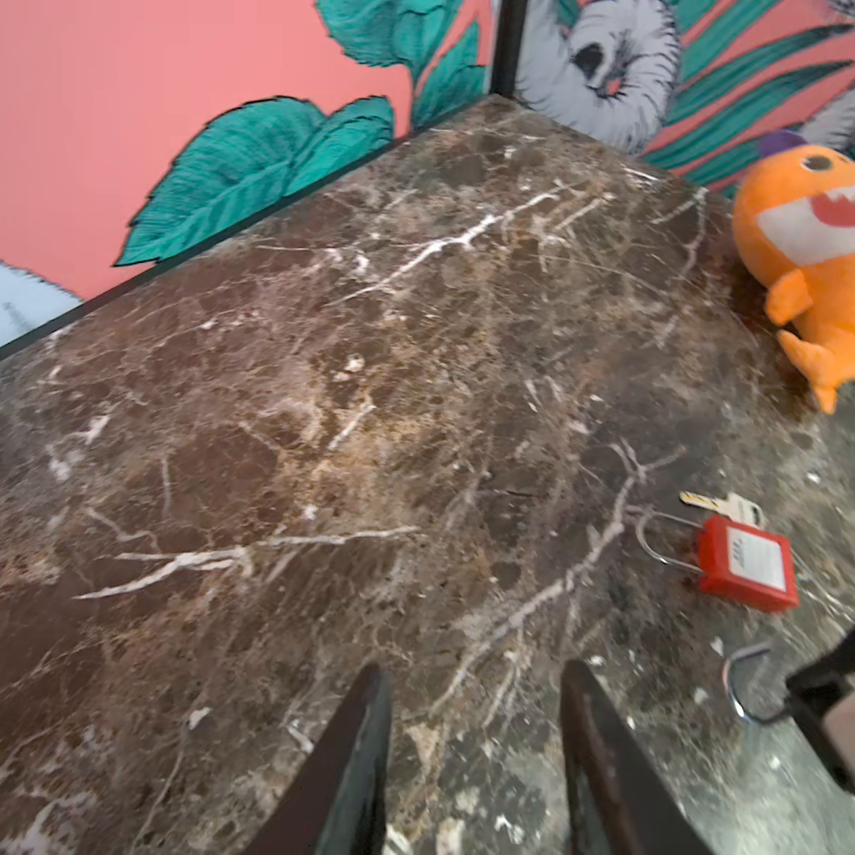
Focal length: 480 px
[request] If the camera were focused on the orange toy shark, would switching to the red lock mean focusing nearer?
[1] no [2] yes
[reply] 2
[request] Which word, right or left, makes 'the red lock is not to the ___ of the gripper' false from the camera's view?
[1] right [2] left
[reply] 1
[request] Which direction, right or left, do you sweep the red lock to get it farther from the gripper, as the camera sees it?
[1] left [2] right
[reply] 2
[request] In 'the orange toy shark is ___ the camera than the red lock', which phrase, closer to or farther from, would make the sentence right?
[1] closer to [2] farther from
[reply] 2
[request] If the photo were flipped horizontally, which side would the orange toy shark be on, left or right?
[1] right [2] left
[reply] 2
